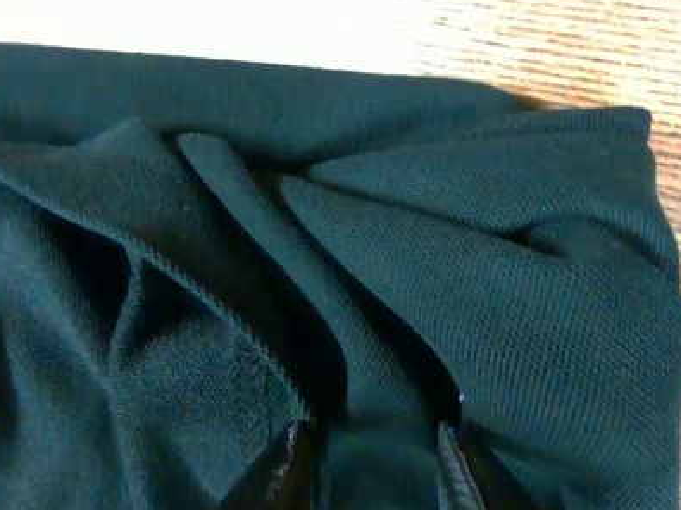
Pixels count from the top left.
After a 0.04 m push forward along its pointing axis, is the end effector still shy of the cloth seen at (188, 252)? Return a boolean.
False
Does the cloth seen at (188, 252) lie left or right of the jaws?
left
